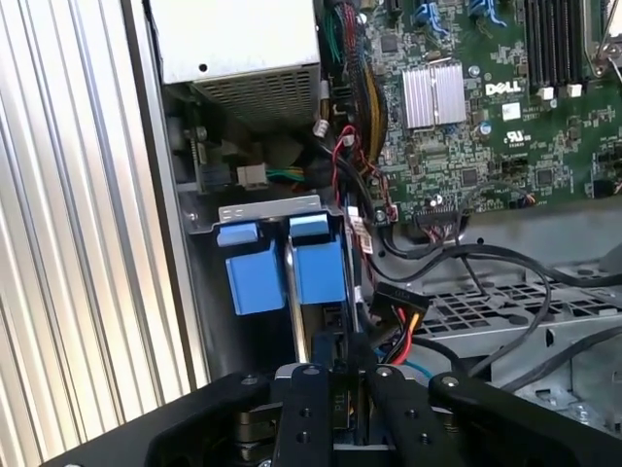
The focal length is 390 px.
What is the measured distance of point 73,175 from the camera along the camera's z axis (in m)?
0.33

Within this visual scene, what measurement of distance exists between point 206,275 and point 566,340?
0.700 feet

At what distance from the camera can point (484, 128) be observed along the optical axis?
287 mm

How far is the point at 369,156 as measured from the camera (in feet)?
0.80

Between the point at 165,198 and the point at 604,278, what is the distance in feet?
0.91

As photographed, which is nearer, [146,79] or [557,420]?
[557,420]

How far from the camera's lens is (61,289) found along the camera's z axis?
1.119 ft

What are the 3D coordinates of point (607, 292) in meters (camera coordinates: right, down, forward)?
(0.204, 0.037, 0.262)

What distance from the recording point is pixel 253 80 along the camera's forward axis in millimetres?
160

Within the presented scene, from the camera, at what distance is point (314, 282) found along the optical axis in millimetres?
171

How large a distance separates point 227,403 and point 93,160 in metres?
0.30

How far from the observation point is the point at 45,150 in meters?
0.33

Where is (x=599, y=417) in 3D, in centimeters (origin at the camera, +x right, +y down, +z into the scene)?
(15.9, 9.9, 21.0)

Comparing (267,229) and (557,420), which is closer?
(557,420)

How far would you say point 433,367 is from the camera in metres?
0.23

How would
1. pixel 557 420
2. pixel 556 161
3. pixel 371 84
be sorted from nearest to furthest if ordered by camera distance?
pixel 557 420
pixel 371 84
pixel 556 161

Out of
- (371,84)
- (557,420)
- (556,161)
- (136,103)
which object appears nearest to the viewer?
(557,420)

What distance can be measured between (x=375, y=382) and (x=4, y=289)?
1.235ft

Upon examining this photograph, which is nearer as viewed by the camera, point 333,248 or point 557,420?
point 557,420

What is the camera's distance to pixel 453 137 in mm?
295

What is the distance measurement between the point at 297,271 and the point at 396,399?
0.08m

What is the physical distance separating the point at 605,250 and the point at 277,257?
0.977 ft

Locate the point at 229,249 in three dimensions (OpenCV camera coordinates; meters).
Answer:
(-0.036, 0.005, 0.171)
